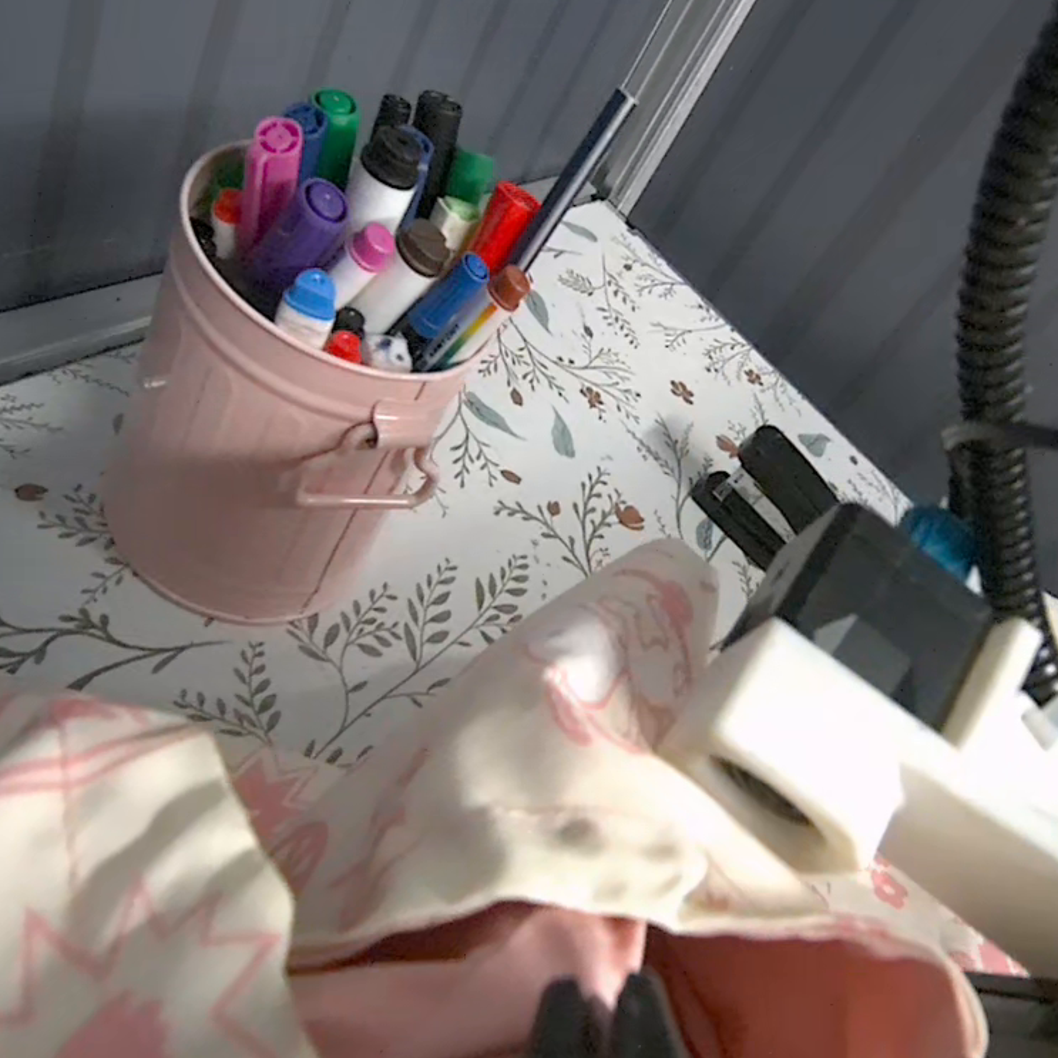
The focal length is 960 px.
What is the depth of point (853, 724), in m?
0.127
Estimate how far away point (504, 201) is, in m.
0.274
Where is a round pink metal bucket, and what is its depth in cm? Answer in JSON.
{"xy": [276, 443], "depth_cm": 26.4}
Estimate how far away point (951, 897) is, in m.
0.138
